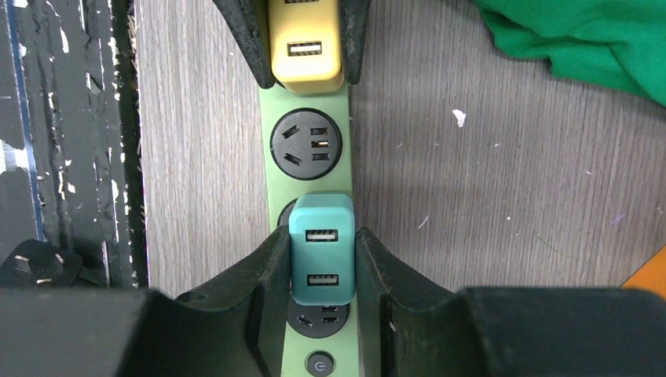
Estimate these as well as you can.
<question>To end up at the power button, does the yellow plug have to move farther from the camera or closer to it?</question>
<answer>farther</answer>
<question>Would you say the socket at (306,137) is wider than 0.9 inches?</question>
<answer>yes</answer>
<question>what move in the camera's directions, left/right, up/down and forward/back, gets the power button at (320,360) to where the socket at (306,137) is? Give it in inches. A rough figure will do.</question>
<answer>0 inches left, 5 inches up and 1 inch back</answer>
<question>Regarding the picture, is the socket down or up from the yellow plug?</question>
<answer>down</answer>
